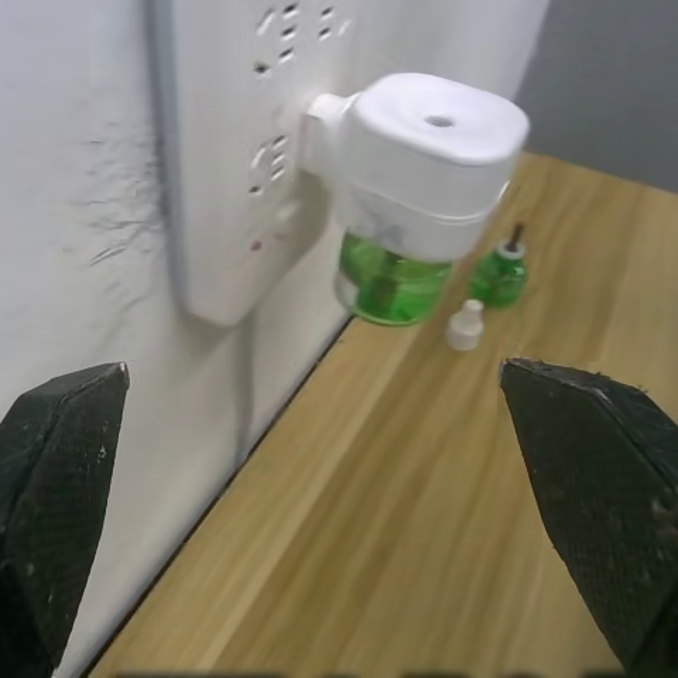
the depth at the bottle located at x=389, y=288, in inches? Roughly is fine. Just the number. 8
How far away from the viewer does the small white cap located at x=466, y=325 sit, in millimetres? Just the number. 440
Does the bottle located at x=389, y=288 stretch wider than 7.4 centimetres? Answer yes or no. No
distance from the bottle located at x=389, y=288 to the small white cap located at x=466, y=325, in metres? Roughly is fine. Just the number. 0.26
